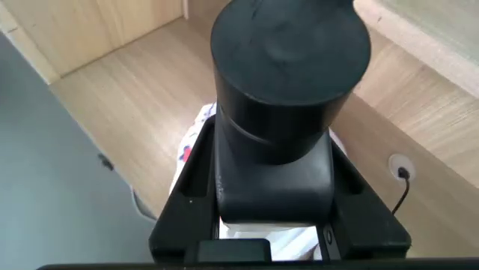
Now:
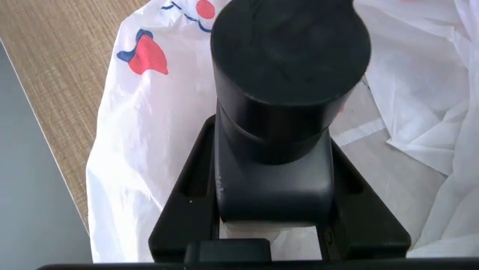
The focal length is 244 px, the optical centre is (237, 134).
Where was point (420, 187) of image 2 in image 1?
hidden
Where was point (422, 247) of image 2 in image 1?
hidden
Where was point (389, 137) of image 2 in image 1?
hidden
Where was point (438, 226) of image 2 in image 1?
hidden
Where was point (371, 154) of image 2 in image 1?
hidden
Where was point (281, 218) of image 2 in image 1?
on the gripper
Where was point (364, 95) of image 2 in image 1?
hidden
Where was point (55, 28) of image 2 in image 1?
[126, 140]
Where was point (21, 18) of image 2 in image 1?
[108, 137]
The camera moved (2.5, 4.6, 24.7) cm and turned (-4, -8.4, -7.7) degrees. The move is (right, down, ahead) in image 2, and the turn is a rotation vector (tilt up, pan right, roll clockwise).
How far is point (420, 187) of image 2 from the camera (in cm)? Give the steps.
Match in image 1: hidden, so can't triangulate
Estimated depth ~ 16.0 cm
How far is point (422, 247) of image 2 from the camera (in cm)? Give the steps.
Match in image 1: hidden, so can't triangulate
Estimated depth ~ 14.2 cm
